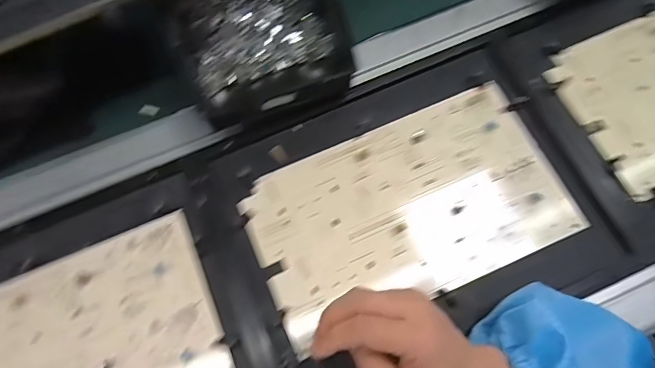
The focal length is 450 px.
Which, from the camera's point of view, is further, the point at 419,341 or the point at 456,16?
the point at 456,16

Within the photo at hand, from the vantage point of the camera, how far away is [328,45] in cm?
46.3

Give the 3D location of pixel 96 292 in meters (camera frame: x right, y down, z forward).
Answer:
(-0.215, 0.101, 0.417)

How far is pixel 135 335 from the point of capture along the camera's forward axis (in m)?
0.404

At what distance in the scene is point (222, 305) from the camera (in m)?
0.414

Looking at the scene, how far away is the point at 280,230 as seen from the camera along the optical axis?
1.432ft

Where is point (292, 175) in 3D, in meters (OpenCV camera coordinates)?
(-0.035, -0.009, 0.450)

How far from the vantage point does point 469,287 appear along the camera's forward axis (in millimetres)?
414

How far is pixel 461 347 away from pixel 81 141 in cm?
39.8

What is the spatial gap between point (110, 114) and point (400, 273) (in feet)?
1.072

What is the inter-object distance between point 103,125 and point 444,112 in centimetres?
35.1

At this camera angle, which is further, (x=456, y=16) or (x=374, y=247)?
(x=456, y=16)

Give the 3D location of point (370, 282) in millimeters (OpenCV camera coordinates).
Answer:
(40, 91, 417)

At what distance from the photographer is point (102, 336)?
1.326 feet

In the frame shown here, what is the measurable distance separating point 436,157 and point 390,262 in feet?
0.381

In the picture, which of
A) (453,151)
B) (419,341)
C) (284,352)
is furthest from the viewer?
(453,151)

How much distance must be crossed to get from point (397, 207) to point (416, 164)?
0.162ft

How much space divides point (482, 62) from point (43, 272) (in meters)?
0.489

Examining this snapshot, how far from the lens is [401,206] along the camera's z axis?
0.440 m

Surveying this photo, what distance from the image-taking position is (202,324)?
408 mm

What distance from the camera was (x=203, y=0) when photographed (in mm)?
475

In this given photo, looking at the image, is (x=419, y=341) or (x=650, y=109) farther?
(x=650, y=109)

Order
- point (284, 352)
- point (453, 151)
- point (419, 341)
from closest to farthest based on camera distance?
point (419, 341)
point (284, 352)
point (453, 151)
